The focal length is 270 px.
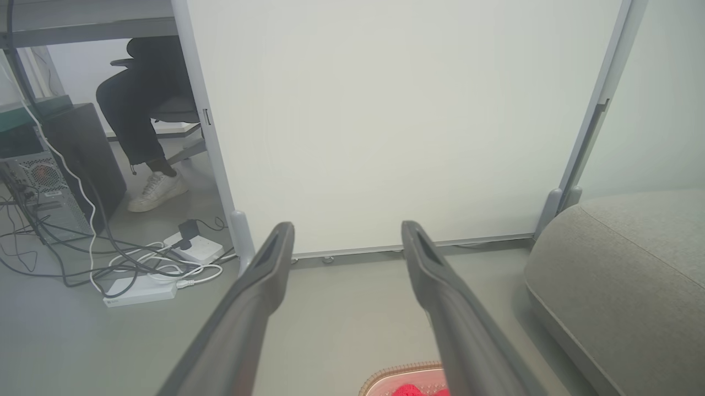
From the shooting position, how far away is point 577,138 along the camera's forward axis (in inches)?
29.55

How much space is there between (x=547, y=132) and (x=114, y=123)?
5.197 ft

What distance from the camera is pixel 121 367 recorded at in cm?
59.6

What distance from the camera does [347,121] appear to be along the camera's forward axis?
646mm

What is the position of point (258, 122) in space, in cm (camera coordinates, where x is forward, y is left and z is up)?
(62.1, 21.9, 20.6)

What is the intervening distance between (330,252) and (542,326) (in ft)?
2.002

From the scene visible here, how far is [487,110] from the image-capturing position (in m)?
0.677

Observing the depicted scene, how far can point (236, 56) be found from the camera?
54.9 cm

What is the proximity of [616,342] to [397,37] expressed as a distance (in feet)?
2.315

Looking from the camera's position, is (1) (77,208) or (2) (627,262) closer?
(2) (627,262)

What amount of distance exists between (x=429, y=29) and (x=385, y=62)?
11.3cm

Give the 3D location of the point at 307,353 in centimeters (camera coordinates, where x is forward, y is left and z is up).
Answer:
(63.5, 10.8, -34.0)

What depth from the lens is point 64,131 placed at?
38.00 inches

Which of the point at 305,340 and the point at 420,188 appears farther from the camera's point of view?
the point at 420,188

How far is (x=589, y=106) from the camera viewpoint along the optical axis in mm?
704

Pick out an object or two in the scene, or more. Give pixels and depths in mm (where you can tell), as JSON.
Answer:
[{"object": "computer tower", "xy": [38, 181]}, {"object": "grey seat", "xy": [622, 275], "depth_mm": 425}]

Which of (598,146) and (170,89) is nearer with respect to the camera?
(598,146)

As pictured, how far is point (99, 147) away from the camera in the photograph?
1.218m
